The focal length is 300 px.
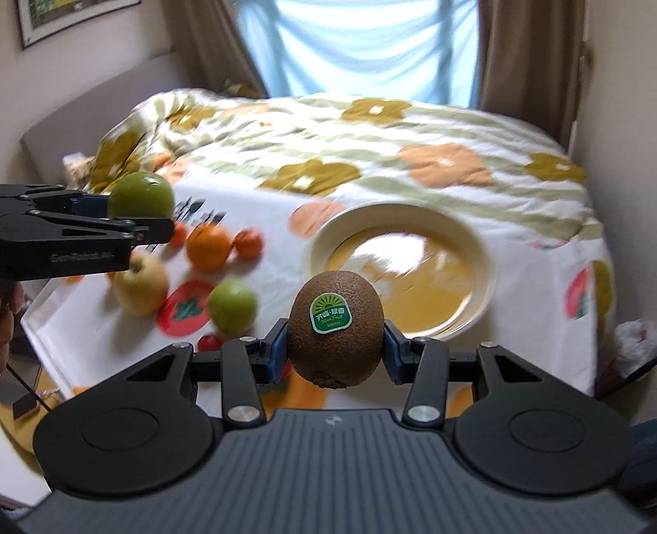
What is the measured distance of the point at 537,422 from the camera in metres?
0.05

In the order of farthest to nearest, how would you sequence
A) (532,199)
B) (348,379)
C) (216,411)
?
(532,199)
(216,411)
(348,379)

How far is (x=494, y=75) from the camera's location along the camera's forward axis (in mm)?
1072

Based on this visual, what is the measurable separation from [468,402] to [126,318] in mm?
396

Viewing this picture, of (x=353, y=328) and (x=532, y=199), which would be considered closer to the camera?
(x=353, y=328)

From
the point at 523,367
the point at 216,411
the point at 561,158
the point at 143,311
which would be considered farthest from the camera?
the point at 561,158

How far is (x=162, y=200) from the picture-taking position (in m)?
0.18

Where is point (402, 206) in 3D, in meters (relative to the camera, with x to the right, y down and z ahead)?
(0.089, -0.058, 0.375)

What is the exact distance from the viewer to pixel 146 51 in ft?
4.09

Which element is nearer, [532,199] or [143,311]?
[143,311]

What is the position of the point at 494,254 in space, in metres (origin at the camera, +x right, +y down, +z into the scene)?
(0.202, 0.002, 0.344)

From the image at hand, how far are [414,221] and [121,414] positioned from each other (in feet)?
1.21

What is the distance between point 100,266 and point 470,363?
0.16m

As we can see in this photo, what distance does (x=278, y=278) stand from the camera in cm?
35.0

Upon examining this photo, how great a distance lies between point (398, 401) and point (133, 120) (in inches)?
50.20

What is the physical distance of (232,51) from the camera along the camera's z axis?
1450 mm

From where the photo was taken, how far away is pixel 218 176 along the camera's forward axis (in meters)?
0.95

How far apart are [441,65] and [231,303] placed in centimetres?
156.4

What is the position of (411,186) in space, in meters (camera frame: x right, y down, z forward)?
(0.207, -0.173, 0.769)

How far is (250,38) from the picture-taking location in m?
1.46

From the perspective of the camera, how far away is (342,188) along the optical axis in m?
0.76

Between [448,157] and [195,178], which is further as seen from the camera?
[195,178]

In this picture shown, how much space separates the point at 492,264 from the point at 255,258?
27.8 cm
